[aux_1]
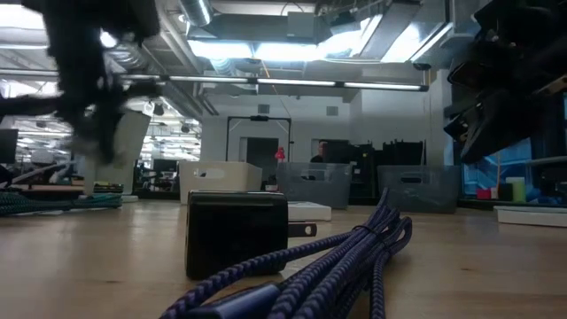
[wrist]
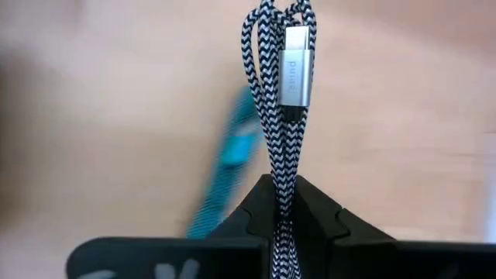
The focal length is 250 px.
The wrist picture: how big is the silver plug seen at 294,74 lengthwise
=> It's about 0.029 metres long.
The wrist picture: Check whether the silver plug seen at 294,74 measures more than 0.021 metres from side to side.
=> No.
